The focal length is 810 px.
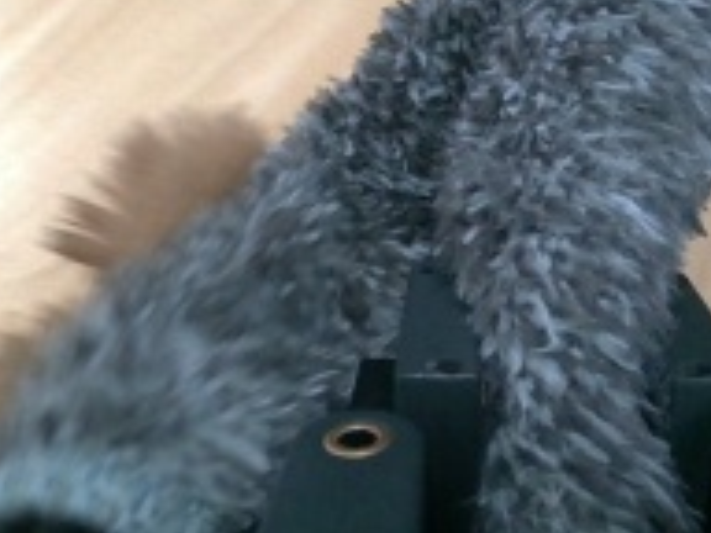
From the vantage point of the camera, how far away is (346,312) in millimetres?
121

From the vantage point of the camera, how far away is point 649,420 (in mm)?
79

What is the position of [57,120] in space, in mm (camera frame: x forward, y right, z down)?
(285, -95, -47)

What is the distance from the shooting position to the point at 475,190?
3.88 inches

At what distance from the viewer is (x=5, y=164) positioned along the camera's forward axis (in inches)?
10.83

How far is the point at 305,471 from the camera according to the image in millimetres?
72

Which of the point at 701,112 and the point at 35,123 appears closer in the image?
the point at 701,112

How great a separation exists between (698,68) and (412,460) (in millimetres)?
60

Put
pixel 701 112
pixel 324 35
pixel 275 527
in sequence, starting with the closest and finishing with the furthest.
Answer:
pixel 275 527
pixel 701 112
pixel 324 35

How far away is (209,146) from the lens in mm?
275

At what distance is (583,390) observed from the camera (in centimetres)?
7.8

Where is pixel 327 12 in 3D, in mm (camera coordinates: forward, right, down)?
(308, -9, -92)

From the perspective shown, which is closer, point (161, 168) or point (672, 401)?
point (672, 401)

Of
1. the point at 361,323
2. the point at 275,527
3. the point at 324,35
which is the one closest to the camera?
the point at 275,527

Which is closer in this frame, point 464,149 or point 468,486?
point 468,486

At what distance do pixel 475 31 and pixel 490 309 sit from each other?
0.048 m

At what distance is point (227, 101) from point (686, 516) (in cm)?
23.7

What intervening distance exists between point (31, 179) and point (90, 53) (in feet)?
0.183

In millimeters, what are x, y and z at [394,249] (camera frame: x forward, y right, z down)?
(119, 6, -2)

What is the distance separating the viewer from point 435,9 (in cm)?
12.6

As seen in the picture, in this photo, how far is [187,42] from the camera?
0.990 ft

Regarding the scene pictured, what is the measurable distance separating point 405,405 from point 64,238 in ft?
0.653

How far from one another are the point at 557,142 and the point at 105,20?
0.252m
